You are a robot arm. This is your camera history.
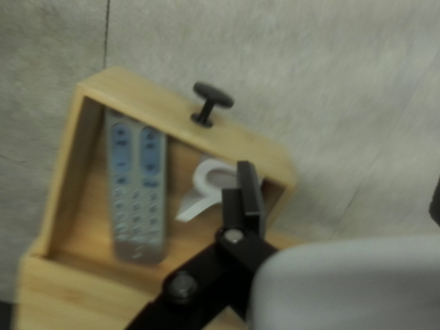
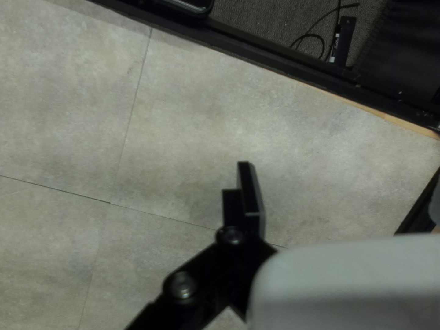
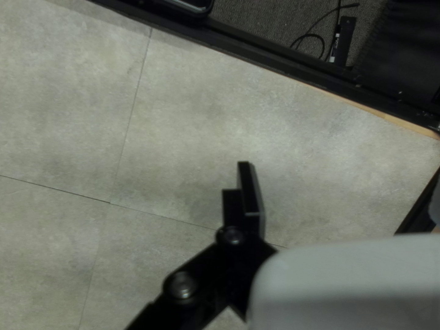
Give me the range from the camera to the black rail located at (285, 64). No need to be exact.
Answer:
275 millimeters.
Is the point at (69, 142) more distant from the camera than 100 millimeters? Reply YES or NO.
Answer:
YES.
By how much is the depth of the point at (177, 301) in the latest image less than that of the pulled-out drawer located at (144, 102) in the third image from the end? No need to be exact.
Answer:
135 millimeters.
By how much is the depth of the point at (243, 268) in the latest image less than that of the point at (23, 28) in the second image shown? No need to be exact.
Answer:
160 millimeters.
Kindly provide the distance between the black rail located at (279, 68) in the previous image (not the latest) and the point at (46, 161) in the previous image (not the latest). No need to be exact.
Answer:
222 millimeters.
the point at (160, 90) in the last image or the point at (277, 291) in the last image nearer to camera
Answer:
The point at (277, 291) in the last image.
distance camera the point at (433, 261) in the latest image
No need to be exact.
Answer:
74 millimeters.
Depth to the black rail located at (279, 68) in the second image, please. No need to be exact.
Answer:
276 millimeters.
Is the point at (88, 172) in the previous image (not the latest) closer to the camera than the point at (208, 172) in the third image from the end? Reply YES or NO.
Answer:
NO.
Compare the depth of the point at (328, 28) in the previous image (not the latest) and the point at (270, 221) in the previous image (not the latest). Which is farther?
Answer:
The point at (328, 28) in the previous image (not the latest).
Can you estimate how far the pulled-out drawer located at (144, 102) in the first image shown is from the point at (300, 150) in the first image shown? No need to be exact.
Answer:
202 millimeters.
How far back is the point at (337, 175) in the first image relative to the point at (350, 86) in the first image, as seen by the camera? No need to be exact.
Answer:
52 millimeters.
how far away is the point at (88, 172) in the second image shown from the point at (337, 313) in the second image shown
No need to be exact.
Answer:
285 millimeters.
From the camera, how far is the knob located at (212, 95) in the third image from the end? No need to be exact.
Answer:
229 millimeters.
